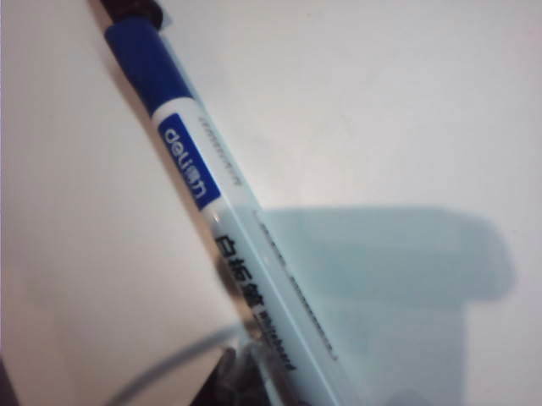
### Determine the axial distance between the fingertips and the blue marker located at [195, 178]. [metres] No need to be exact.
0.03 m

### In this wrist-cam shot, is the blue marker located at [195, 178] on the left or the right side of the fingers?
left

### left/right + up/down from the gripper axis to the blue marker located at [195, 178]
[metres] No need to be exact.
left by 0.01 m, then up by 0.03 m

